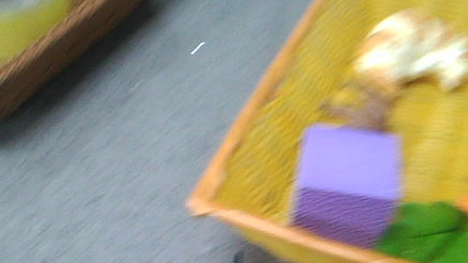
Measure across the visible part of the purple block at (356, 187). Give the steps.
Physical size ≈ 6.2 cm
Edge pixels: (296, 179), (400, 193)
Size in pixels = √((400 − 296)² + (193 − 179)²) = 105 px
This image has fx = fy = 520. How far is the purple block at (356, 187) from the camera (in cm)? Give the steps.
Distance from the camera = focal length × physical size ÷ size in pixels = 520 × 6.2 ÷ 105 = 30.7 cm
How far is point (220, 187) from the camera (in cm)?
33.5
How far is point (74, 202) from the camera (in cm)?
42.0
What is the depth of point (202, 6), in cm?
63.1
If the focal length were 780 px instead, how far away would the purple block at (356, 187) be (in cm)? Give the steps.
Distance from the camera = focal length × physical size ÷ size in pixels = 780 × 6.2 ÷ 105 = 46.1 cm
